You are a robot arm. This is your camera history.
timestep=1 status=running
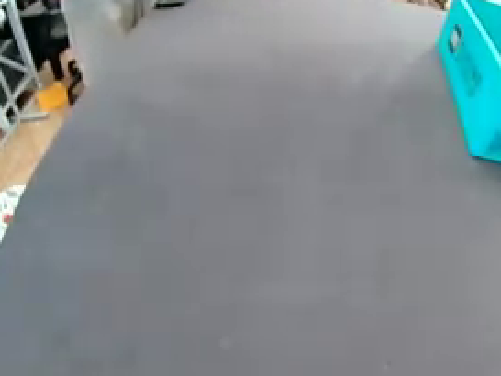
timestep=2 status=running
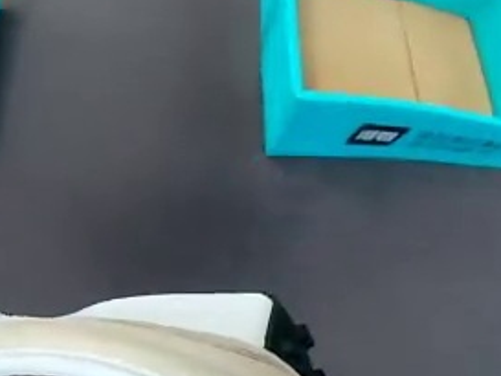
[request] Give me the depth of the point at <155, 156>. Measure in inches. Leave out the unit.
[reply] 16.8
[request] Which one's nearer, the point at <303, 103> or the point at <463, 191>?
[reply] point at <303, 103>
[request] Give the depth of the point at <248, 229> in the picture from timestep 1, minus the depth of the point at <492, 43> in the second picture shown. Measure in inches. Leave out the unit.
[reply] -3.1
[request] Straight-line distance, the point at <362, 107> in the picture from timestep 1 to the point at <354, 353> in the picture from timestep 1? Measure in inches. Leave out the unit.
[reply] 14.9
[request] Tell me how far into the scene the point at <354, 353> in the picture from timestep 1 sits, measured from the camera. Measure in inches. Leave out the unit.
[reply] 13.2
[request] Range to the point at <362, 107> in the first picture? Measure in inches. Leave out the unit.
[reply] 22.6
